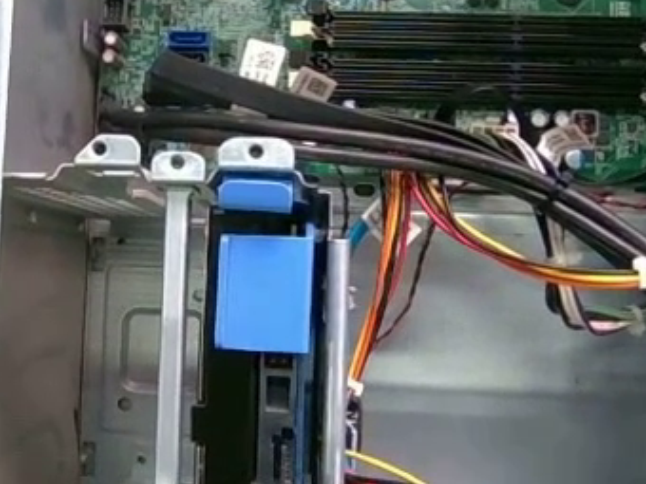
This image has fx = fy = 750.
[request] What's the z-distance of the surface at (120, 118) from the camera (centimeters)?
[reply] 28.1 cm.
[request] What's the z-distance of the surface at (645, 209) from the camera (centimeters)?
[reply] 31.8 cm.
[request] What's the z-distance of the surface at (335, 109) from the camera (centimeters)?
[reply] 24.3 cm.
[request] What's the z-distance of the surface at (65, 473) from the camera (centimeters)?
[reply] 28.2 cm.
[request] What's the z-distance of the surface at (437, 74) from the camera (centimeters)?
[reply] 30.8 cm.
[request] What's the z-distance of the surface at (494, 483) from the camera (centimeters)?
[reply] 32.3 cm.
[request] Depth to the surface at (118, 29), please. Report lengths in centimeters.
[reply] 30.5 cm.
